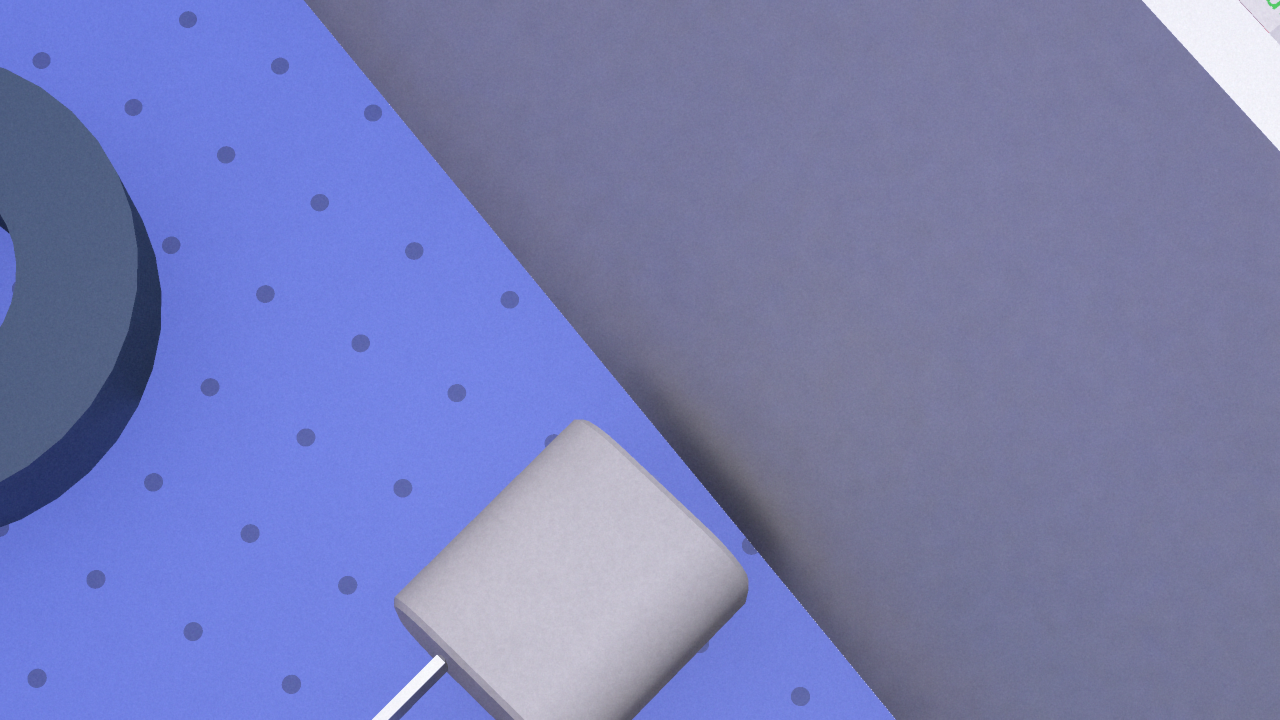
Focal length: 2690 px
point (1129, 375) range from camera: 19 cm
which farther point (836, 648) vs point (979, 669): point (836, 648)
deeper object, point (9, 132) vs point (821, 467): point (9, 132)
range to point (381, 613): 36 cm
lens-to-point (661, 314) distance: 32 cm
point (381, 613) distance from point (836, 648): 6 cm
